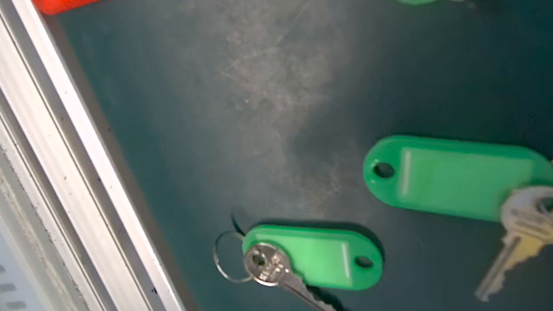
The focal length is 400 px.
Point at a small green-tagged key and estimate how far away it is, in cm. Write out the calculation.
Location: (443, 177)
Edge pixels: (458, 216), (464, 141)
Apparent span = √((464 - 458)² + (216 - 141)²) = 75 px
Actual span ≈ 2.1 cm
Distance = focal length · actual span / apparent span = 400 · 2.1 / 75 = 11.2 cm
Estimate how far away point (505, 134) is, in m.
0.10
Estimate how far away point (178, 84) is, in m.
0.14
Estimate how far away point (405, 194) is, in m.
0.12
